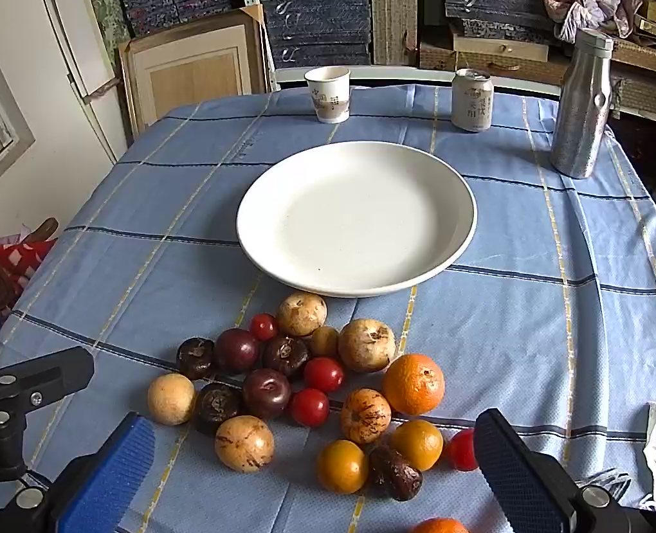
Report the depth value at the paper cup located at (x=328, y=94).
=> ~58.8cm
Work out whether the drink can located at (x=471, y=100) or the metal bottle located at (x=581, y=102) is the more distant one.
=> the drink can
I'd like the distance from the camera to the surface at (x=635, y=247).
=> ~37.1cm
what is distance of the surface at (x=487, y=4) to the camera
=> ~105.5cm
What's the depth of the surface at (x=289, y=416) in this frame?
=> ~30.1cm
